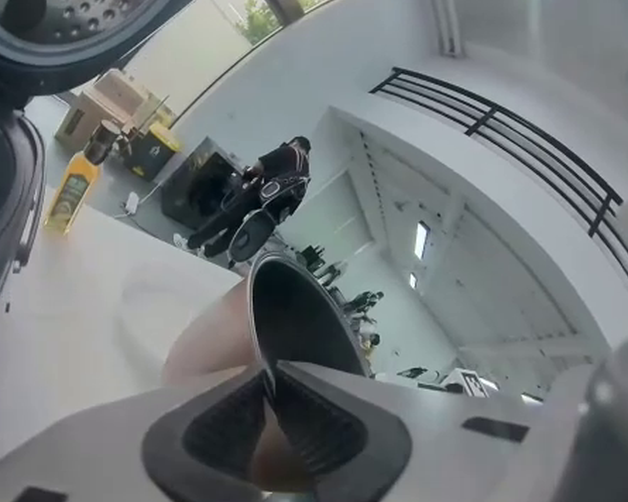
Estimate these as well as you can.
does the point at 88,247 exceed 0.4 ft in distance from the camera
Answer:
yes
does the point at 367,121 exceed 5.2 ft in distance from the camera
Answer:
yes
does the point at 263,83 exceed 5.1 ft in distance from the camera
Answer:
yes
does the point at 374,148 exceed 5.8 ft in distance from the camera
Answer:
yes
does the point at 314,154 exceed 6 ft in distance from the camera
Answer:
yes
does the point at 126,282 exceed 0.5 ft in distance from the camera
Answer:
yes
What depth does the camera see the point at 122,220 at?
Answer:
about 3.9 ft
